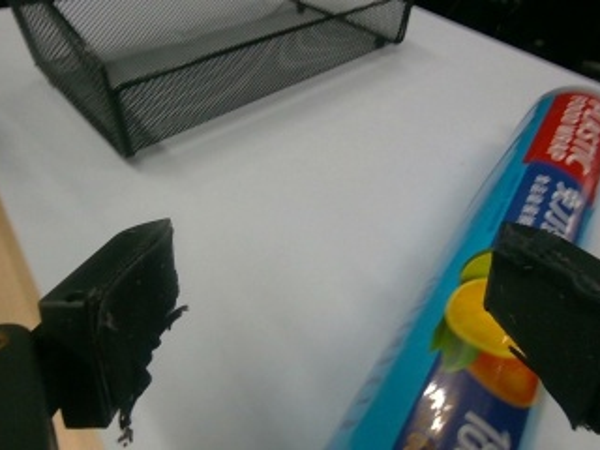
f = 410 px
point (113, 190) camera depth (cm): 26.6
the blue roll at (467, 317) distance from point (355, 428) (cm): 5.7
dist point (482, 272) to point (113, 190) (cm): 22.5
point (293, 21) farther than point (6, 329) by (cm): 40.5
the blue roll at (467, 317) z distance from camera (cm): 15.0
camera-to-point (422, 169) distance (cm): 29.8
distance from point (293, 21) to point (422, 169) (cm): 27.6
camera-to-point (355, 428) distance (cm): 13.1
